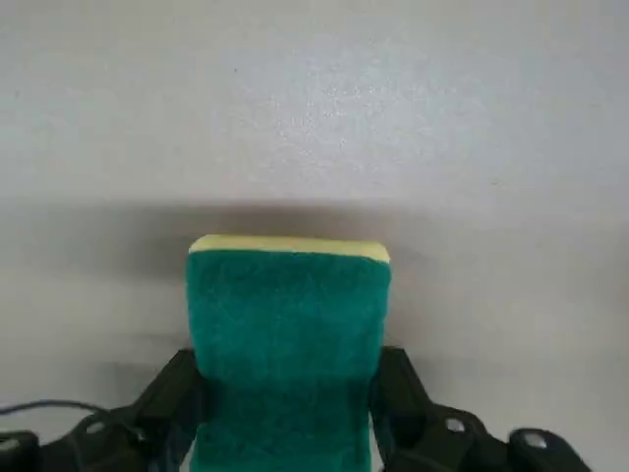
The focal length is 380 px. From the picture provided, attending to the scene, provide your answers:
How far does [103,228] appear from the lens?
144mm

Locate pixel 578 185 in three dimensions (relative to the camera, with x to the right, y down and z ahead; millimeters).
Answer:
(102, -21, 147)

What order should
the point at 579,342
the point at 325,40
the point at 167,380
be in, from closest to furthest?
the point at 167,380 < the point at 325,40 < the point at 579,342

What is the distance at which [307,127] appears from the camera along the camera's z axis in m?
0.140

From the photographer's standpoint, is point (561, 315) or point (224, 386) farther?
point (561, 315)

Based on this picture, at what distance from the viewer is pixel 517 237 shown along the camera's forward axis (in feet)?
0.490

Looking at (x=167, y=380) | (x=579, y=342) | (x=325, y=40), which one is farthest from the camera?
(x=579, y=342)

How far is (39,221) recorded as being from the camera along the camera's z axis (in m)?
0.143

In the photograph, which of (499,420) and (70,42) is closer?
(70,42)

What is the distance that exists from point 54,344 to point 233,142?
0.354 feet

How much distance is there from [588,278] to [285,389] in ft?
0.420

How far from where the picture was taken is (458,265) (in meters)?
0.150

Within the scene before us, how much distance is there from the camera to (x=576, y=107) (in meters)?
0.142

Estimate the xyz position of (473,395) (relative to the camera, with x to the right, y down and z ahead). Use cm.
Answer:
(6.6, 6.6, 15.9)

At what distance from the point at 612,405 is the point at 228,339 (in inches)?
6.50

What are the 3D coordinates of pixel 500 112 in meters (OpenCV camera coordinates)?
(0.069, -0.048, 0.142)

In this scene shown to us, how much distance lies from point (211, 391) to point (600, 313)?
0.156 m

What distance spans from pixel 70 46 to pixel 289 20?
3.08 inches

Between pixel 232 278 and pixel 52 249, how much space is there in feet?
0.265

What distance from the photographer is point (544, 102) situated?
5.57 inches

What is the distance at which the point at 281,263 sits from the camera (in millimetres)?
117

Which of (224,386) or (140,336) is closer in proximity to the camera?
(224,386)

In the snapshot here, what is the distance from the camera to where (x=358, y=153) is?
14.2cm
